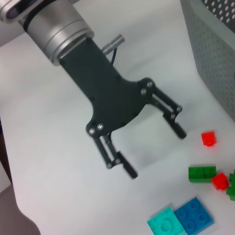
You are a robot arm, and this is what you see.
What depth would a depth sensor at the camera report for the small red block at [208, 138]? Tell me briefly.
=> Maybe 355 mm.
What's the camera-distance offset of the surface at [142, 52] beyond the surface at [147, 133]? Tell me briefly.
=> The surface at [142, 52] sits 90 mm further back.
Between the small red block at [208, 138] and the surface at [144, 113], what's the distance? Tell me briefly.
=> Somewhere around 107 mm.
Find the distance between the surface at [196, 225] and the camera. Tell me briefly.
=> Maybe 311 mm.
